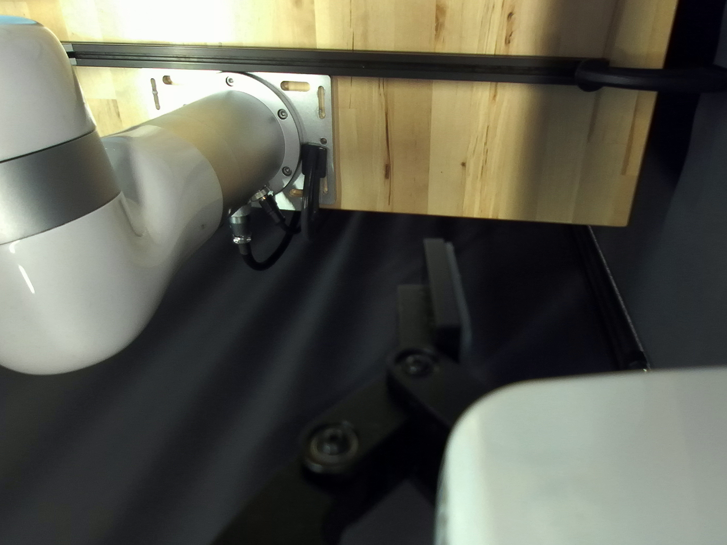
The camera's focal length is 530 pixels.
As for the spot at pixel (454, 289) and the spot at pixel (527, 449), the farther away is the spot at pixel (454, 289).
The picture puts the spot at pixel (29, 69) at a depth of 24.7cm.
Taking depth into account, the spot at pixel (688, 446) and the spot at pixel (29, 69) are 28.7cm apart.
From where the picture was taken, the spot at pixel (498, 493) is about 6.5cm away.
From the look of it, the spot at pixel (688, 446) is 6.6cm from the camera.
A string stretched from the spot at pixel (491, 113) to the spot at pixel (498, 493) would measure 45.9cm.
